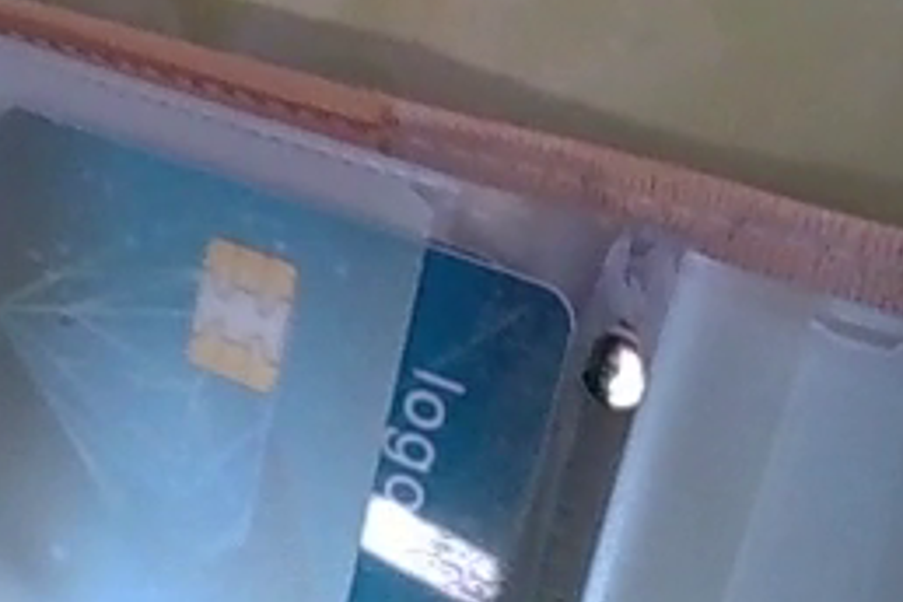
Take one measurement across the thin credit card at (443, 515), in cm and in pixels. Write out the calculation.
Physical size ~ 1.3 cm
Opposite edges: (372, 500), (522, 533)
Size in pixels = sqrt((522 - 372)**2 + (533 - 500)**2) = 154 px
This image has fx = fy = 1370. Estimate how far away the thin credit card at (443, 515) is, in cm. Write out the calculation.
Depth = focal length * physical size / size in pixels = 1370 * 1.3 / 154 = 11.6 cm
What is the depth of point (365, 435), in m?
0.11
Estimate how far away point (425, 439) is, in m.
0.11
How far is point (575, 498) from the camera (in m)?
0.10
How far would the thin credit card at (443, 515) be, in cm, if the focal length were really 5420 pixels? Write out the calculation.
Depth = focal length * physical size / size in pixels = 5420 * 1.3 / 154 = 45.8 cm
